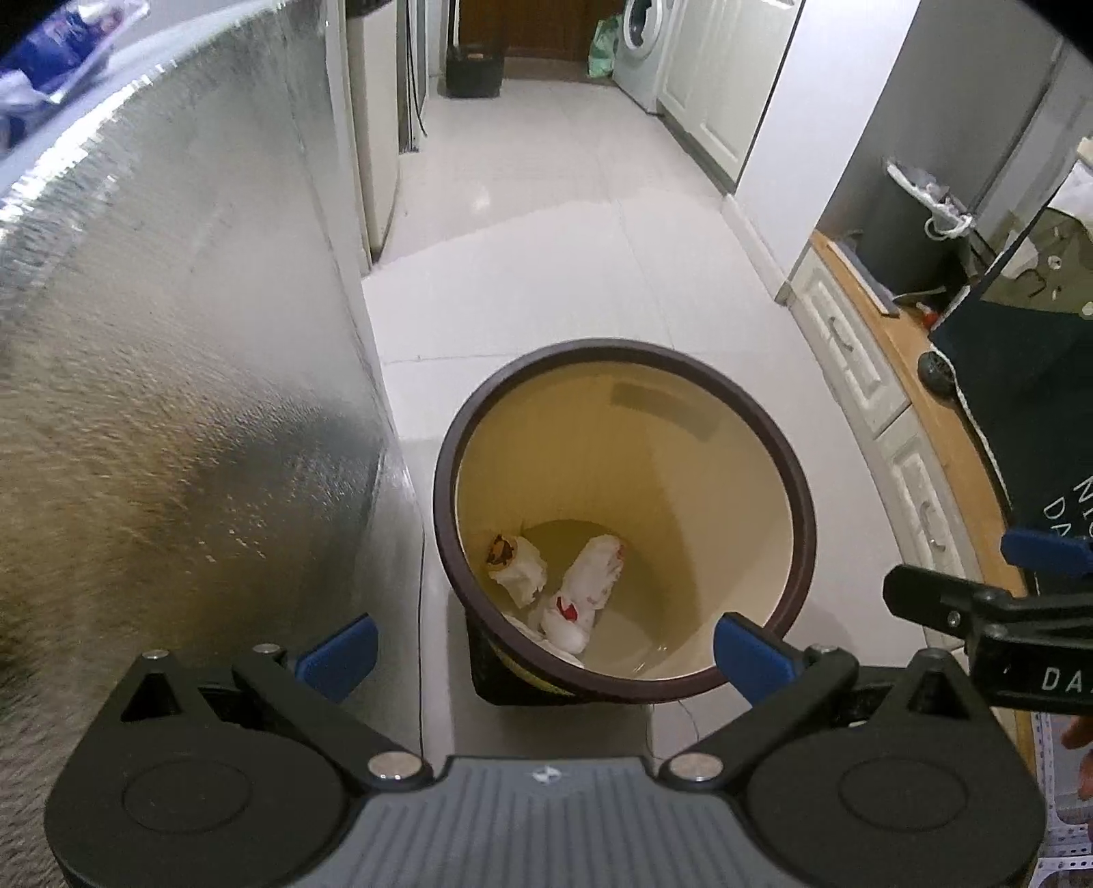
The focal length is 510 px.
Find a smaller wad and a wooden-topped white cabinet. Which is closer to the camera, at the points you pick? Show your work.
Smaller wad: at (516, 564), depth ≈ 49.8 cm
Wooden-topped white cabinet: at (889, 383), depth ≈ 88.3 cm
Comparison: 49.8 < 88.3
Answer: smaller wad
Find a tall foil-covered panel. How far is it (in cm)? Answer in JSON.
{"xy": [171, 376], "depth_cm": 14.0}
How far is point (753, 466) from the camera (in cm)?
36.8
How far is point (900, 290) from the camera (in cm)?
90.7
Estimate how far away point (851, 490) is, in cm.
97.1
